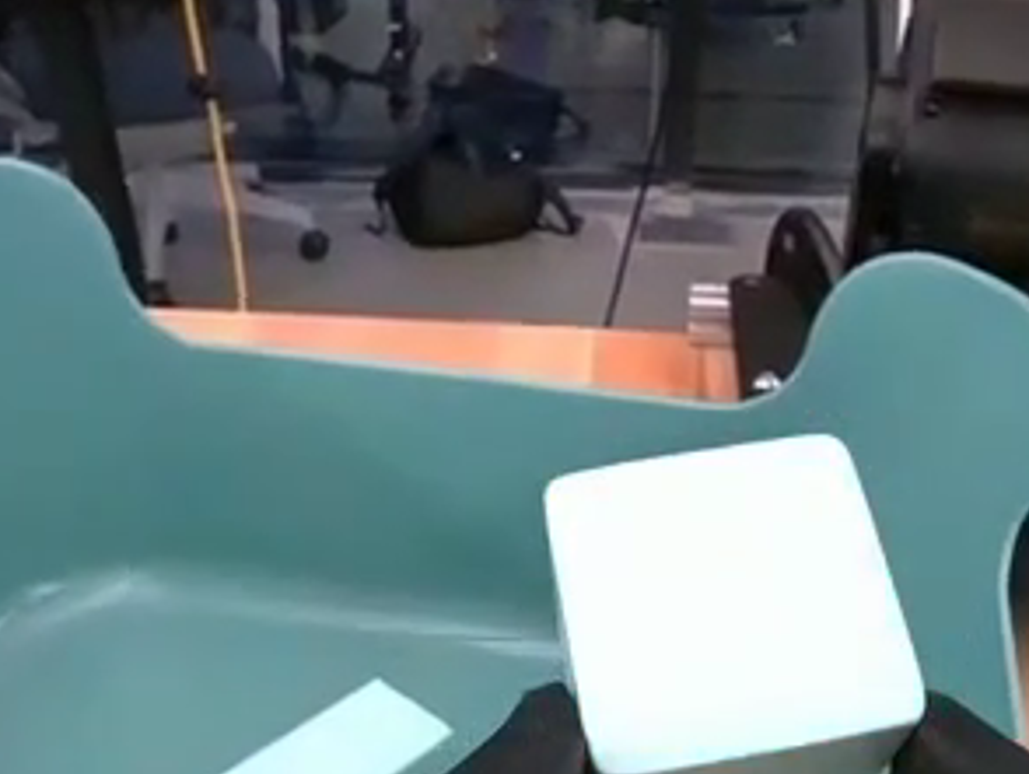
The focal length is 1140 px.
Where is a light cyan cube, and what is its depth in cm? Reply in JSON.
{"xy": [733, 635], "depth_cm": 10.2}
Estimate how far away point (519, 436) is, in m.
0.287
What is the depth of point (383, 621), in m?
0.317
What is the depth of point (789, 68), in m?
3.052
